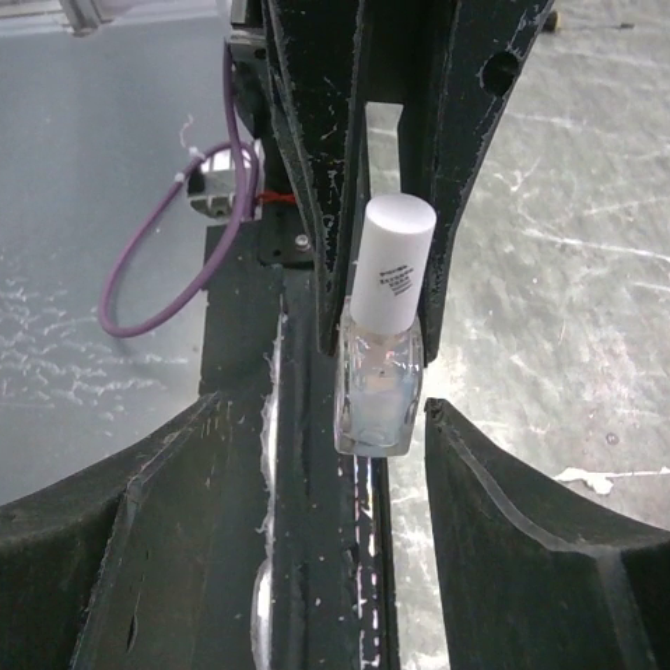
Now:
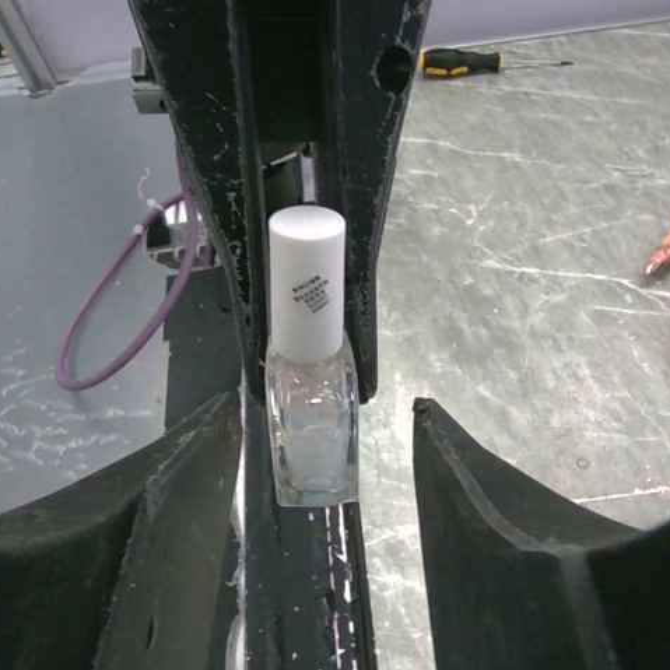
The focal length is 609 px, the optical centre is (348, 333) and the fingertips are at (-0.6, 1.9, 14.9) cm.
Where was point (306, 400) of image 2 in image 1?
[373, 366]
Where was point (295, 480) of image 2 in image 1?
[353, 430]
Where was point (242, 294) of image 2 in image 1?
[328, 262]
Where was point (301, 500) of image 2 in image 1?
[352, 449]
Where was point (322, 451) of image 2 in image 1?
[380, 409]
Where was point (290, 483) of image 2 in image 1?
[348, 431]
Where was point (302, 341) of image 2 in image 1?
[380, 317]
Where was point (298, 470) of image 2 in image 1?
[356, 422]
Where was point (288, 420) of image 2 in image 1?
[354, 380]
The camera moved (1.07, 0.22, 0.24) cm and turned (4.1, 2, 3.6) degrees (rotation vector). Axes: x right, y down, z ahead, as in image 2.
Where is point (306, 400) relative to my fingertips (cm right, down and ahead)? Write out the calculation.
Same point in image 1: (373, 366)
Lens distortion: small
With the camera's turn undone = (373, 366) rotated by (-4.1, -2, -3.6) degrees = (355, 409)
Shift in x = 355 - 306 = 49 px
Pixels from centre = 355 - 348 = 7 px
Depth = (focal length × move right - pixels from centre × move ahead) / shift = (609 × 1.07 - 7 × 0.24) / 49 = (651.63 - 1.68) / 49 = 649.95 / 49 = 13.3 cm
Right of the camera = (x - centre x) × depth / focal length = (306 - 348) × 13.3 / 609 = -0.9 cm
Down from the camera = (y - centre y) × depth / focal length = (400 - 333) × 13.3 / 609 = 1.5 cm
Offset = (right, down, depth) - fingertips = (-0.9, 1.5, 13.3) - (-0.6, 1.9, 14.9) = (-0.3, -0.4, -1.6) cm
Between the fingers? maybe
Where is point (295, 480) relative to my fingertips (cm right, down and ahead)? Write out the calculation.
Same point in image 1: (353, 430)
Lens distortion: small
With the camera's turn undone = (353, 430) rotated by (-4.1, -2, -3.6) degrees = (339, 475)
Shift in x = 339 - 295 = 44 px
Pixels from centre = 339 - 348 = -9 px
Depth = (focal length × move right - pixels from centre × move ahead) / shift = (609 × 1.07 - (-9) × 0.24) / 44 = (651.63 - (-2.16)) / 44 = 653.79 / 44 = 14.9 cm
Right of the camera = (x - centre x) × depth / focal length = (295 - 348) × 14.9 / 609 = -1.3 cm
Down from the camera = (y - centre y) × depth / focal length = (480 - 333) × 14.9 / 609 = 3.6 cm
Offset = (right, down, depth) - fingertips = (-1.3, 3.6, 14.9) - (-0.6, 1.9, 14.9) = (-0.7, 1.7, 0.0) cm
Between the fingers? maybe
